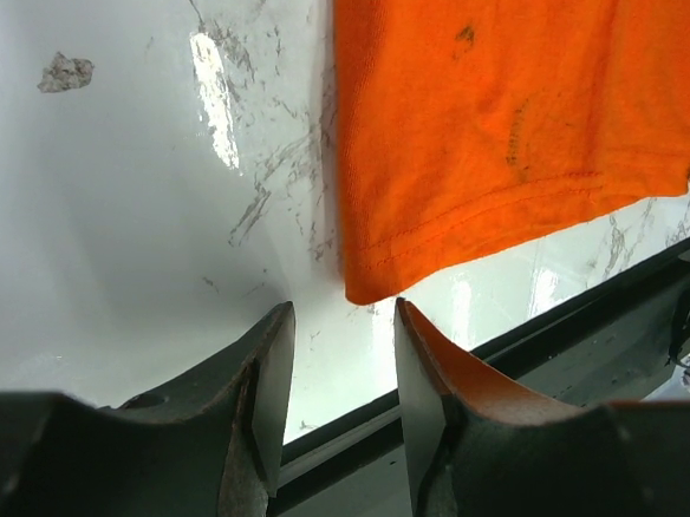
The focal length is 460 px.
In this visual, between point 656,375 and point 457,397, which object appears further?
point 656,375

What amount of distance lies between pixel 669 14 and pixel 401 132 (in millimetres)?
141

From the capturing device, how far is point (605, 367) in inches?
12.43

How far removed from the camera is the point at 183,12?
0.10 m

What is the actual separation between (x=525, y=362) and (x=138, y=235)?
217 mm

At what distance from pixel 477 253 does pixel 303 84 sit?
0.10m

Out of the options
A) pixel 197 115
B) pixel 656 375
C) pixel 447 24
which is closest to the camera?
pixel 197 115

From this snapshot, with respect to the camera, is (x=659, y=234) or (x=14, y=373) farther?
(x=659, y=234)

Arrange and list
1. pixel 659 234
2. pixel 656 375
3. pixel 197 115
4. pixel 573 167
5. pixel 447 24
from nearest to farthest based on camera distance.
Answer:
1. pixel 197 115
2. pixel 447 24
3. pixel 573 167
4. pixel 659 234
5. pixel 656 375

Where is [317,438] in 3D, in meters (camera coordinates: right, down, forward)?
(-0.011, 0.073, 0.188)

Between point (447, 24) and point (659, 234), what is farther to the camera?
point (659, 234)

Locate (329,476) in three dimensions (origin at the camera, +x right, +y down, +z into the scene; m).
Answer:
(-0.007, 0.095, 0.201)

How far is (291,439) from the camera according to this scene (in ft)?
0.59

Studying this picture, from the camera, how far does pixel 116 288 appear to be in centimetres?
11.9

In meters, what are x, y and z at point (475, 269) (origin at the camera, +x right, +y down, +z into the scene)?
(0.055, 0.005, 0.197)

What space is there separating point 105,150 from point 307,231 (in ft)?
0.20

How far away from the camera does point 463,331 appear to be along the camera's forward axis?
211 mm

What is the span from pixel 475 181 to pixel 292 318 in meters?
0.08

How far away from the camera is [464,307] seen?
0.20 m

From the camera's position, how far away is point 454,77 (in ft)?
0.47

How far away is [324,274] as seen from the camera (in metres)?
0.15

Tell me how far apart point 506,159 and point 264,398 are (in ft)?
0.41

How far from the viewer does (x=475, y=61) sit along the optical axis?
0.14 meters
